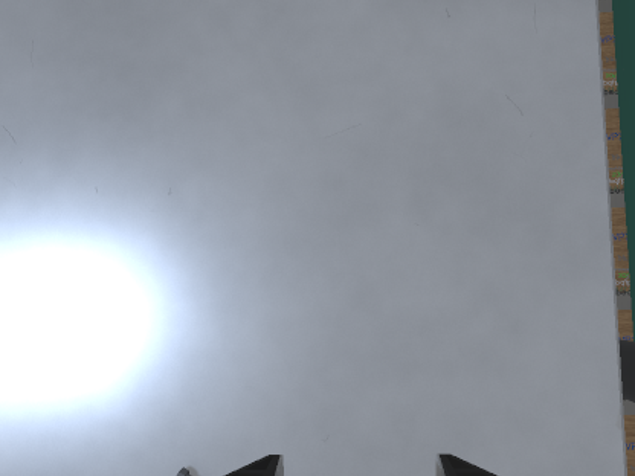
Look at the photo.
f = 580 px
Prompt: Pixel column 602, row 290 — depth?
1) 270mm
2) 507mm
Response: 1)

Prompt: What's the depth to pixel column 197, row 287?
1) 105mm
2) 179mm
3) 520mm
4) 306mm
Response: 4)

Prompt: In this image, is pixel column 527, row 414 over 700mm away from the camera?
1) Yes
2) No
Response: 2)

Prompt: Tell me the distance from the viewpoint to pixel column 191, row 315.
1) 1172mm
2) 597mm
3) 155mm
4) 304mm
Response: 4)

Prompt: I want to know how far pixel column 570, row 281 is from the camera.
1) 273mm
2) 143mm
Response: 1)

Prompt: Calculate the distance from pixel column 176, row 200 to pixel column 570, row 281.
1) 404mm
2) 206mm
3) 105mm
Response: 2)

